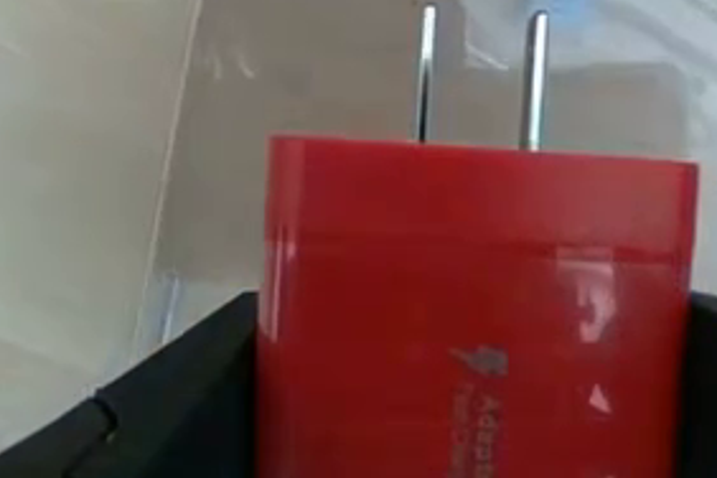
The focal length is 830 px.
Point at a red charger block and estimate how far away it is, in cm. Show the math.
Position in the image: (476, 397)
Endpoints: (258, 389), (677, 415)
Size in the image = √((677 − 258)² + (415 − 389)²) = 420 px
Real size ≈ 4.3 cm
Depth = focal length × real size / size in the image = 830 × 4.3 / 420 = 8.5 cm
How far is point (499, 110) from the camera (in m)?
0.147
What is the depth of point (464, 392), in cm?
8.3
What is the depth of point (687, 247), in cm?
8.6
